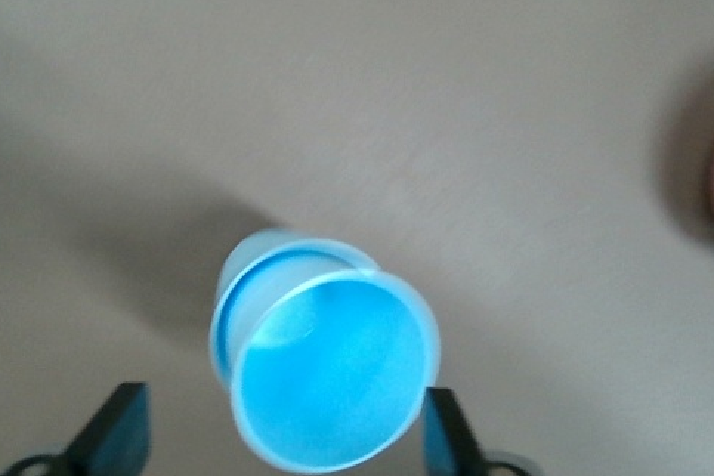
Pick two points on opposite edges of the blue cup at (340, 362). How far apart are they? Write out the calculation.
True size ≈ 9.6 cm
Endpoints: (212, 334), (431, 382)
Size in pixels = √((431 - 212)² + (382 - 334)²) = 224 px
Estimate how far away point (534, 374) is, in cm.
35.8
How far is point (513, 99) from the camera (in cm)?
32.6
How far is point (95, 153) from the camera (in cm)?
27.7
